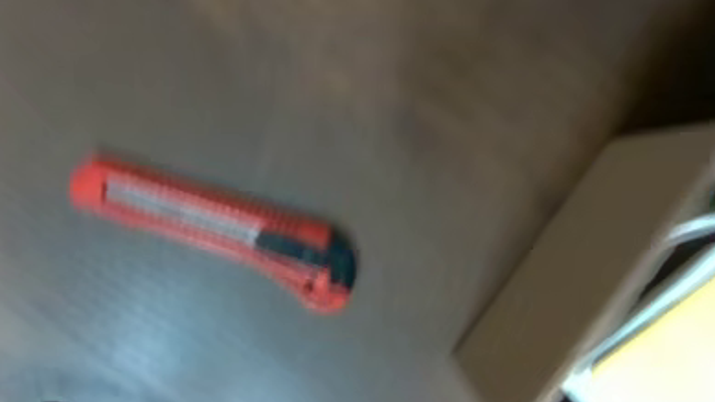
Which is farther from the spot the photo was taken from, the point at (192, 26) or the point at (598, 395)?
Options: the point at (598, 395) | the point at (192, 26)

the point at (192, 26)

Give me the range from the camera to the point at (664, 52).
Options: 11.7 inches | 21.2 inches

11.7 inches

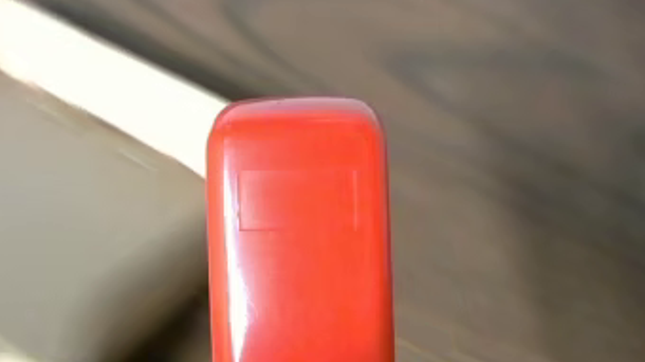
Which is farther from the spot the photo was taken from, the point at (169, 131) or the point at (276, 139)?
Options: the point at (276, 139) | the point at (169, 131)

the point at (169, 131)

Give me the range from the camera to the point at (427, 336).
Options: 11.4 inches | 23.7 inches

11.4 inches

